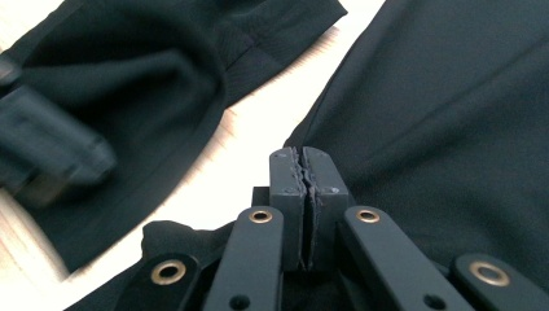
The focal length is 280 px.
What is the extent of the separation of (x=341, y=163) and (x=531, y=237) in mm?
61

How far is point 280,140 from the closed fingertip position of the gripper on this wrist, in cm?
2.3

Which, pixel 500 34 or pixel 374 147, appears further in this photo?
pixel 500 34

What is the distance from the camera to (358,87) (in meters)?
0.13

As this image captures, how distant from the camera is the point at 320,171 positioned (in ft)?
0.26

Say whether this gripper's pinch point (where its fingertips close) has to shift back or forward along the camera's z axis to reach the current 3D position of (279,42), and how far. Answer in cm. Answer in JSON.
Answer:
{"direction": "forward", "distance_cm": 6.1}

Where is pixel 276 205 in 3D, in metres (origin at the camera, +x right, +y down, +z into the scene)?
(0.001, 0.013, 0.072)

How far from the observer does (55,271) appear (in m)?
0.11

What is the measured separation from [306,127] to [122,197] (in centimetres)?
9.0

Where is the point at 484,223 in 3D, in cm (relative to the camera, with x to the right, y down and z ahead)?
(6.8, 2.2, 9.1)

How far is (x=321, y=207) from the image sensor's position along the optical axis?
7.1cm

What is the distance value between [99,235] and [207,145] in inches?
2.42

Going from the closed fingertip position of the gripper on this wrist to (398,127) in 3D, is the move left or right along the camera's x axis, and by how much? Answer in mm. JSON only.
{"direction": "right", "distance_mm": 41}

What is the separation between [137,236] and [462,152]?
134 mm

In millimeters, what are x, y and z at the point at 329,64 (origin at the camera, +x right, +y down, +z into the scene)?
(32, -53, 163)

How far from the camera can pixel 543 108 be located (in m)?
0.12

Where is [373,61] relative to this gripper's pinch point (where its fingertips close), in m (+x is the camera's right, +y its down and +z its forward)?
(0.042, -0.054, 0.031)

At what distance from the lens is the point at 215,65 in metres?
0.17

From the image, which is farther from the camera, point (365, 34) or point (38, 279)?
point (365, 34)

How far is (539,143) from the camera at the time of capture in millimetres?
106

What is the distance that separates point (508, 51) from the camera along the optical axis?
0.14m

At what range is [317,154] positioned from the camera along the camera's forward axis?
0.09 meters

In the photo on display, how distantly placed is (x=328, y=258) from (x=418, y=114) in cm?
7.6

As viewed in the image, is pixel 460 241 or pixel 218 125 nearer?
pixel 460 241
